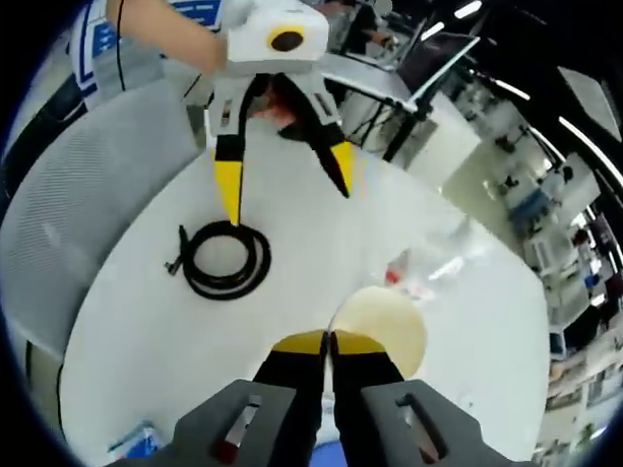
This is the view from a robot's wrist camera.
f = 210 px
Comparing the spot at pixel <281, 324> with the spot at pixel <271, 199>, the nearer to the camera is the spot at pixel <281, 324>.
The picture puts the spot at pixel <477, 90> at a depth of 310.9 cm.
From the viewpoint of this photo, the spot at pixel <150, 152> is 24.7 cm away.
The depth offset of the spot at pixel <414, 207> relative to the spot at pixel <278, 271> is 14.7 cm.
